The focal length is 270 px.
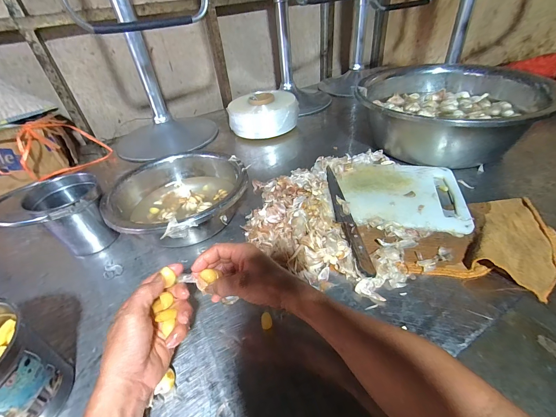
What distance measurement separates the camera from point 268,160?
823 millimetres

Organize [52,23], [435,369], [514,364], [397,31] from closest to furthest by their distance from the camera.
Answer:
[435,369] → [52,23] → [514,364] → [397,31]

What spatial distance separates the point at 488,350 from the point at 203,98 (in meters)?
1.643

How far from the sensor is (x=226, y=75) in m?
1.193

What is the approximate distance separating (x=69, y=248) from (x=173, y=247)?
0.222 meters

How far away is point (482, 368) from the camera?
1030mm

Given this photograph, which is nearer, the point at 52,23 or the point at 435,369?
the point at 435,369

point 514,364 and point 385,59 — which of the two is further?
point 385,59

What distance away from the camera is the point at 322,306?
328mm

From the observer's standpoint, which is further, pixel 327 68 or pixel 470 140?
pixel 327 68

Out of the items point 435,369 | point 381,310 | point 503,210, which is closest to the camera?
point 435,369

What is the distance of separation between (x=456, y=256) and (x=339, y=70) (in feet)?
4.548

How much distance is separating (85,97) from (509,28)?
65.81 inches

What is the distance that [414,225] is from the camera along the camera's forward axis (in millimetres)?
537

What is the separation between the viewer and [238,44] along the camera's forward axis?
1.214m

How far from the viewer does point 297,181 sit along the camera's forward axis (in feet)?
2.153

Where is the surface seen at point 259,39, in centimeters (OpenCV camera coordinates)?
(-8.8, -79.9, 124.9)

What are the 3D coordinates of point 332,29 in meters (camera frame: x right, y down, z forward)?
(0.275, -0.906, 1.335)

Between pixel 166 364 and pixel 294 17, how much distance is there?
1.530 meters

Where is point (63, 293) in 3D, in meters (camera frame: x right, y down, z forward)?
(-0.393, 0.155, 0.492)

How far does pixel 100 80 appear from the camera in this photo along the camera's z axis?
1.045m

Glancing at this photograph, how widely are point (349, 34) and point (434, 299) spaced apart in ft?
4.809

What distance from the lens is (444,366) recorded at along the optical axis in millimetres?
279
